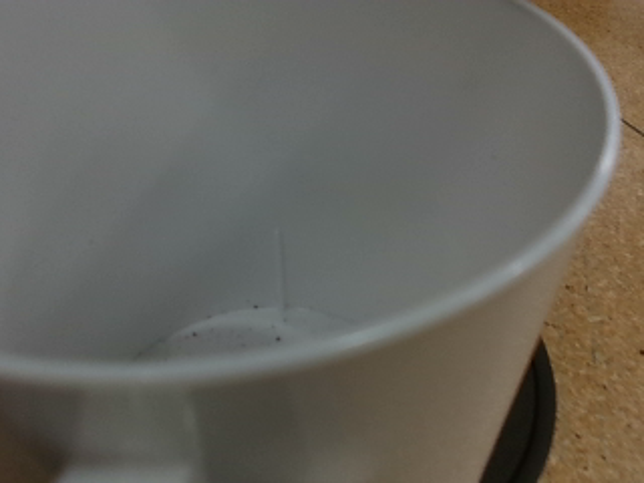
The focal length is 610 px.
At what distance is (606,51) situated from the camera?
1.244 ft

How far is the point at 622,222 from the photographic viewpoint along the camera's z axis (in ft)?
0.85

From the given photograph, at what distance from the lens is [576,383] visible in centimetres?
19.8

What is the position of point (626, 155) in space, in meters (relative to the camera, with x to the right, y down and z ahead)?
(0.140, -0.040, 0.295)

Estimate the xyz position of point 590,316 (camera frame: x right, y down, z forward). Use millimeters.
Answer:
(91, 27, 219)

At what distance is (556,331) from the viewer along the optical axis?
21.4 cm

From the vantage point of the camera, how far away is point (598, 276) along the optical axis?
234 mm

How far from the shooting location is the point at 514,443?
14.8 centimetres

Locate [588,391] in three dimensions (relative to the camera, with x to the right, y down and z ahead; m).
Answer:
(0.081, 0.047, 0.196)

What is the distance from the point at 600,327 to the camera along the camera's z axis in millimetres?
216

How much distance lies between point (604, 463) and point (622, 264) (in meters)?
0.09

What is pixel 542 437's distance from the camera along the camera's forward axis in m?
0.15

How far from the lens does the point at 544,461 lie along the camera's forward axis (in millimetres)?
145
